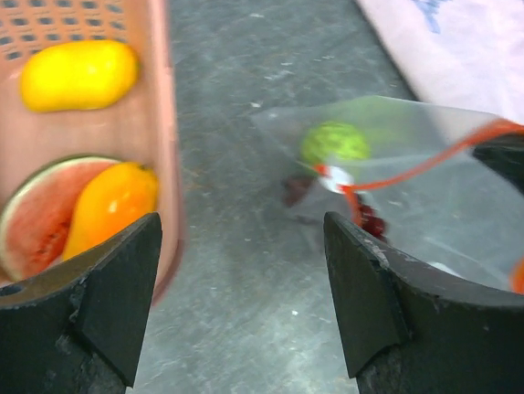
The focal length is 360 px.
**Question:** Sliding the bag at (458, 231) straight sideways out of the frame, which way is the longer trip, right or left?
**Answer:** Left.

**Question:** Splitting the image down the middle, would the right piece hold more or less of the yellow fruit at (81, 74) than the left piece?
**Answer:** Less.

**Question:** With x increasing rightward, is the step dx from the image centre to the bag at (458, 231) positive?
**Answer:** Yes.

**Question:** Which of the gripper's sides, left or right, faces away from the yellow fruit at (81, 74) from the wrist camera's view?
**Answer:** Right.

